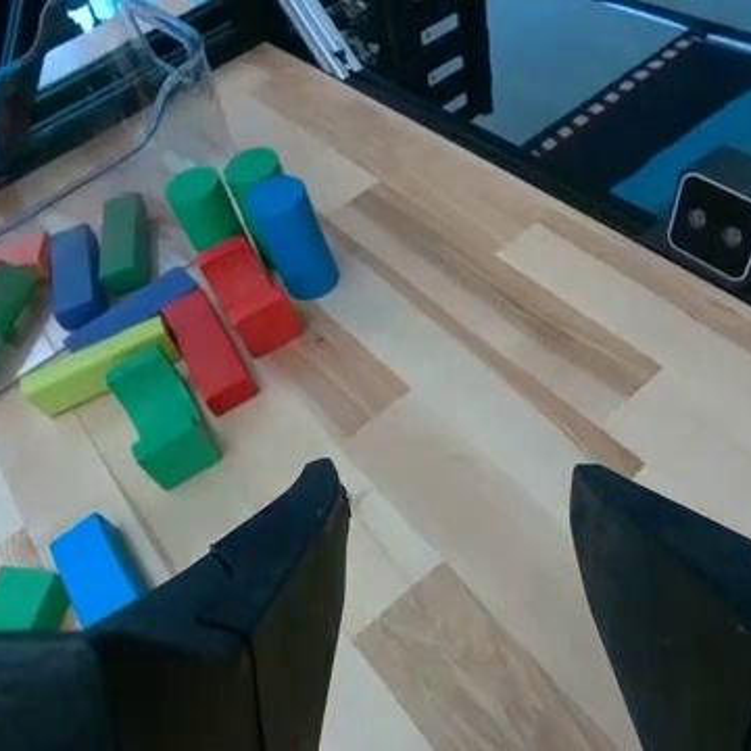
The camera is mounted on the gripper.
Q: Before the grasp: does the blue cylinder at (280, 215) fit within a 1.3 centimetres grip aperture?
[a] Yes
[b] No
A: [b] No
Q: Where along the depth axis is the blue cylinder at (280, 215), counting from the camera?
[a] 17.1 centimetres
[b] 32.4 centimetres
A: [b] 32.4 centimetres
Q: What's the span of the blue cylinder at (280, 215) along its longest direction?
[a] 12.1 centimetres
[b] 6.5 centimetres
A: [b] 6.5 centimetres
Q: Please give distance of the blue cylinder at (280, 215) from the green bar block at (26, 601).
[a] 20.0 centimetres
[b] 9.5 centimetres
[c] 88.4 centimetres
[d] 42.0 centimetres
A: [a] 20.0 centimetres
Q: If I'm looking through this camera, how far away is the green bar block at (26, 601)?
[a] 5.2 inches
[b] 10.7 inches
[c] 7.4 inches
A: [b] 10.7 inches
